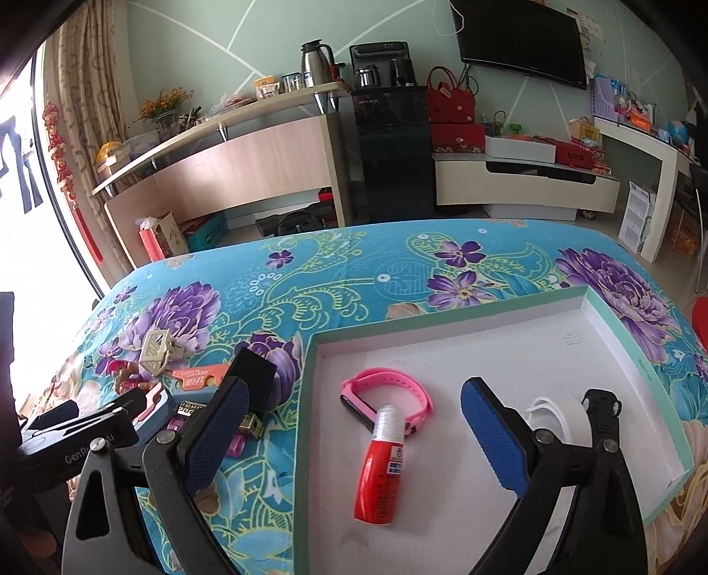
[request] Distance of the point at [382, 492] from the lens (centimeters)? Leave out the unit.
[reply] 12.4
[request] In this image, which is closer: the point at [466, 161] or the point at [193, 222]?
[reply] point at [466, 161]
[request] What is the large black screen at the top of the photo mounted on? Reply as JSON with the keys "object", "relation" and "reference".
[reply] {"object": "black screen", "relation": "on", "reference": "wall"}
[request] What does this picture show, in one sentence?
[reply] A gripper with blue pads is over a surface covered in blue floral fabric, with a shallow white box holding a few small items and a room with shelves and a wall-mounted screen behind.
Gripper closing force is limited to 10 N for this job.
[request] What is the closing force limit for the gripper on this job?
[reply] 10 N
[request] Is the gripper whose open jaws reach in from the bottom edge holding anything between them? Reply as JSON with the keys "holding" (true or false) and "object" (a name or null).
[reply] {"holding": false, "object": null}
[request] Depth reading at the point at [416, 149] (centimeters)? Leave out the unit.
[reply] 103.6
[request] how far away is the point at [382, 492] from the floral blanket seen at [283, 282]
I need it in centimeters. Leave out the unit.
[reply] 27.1
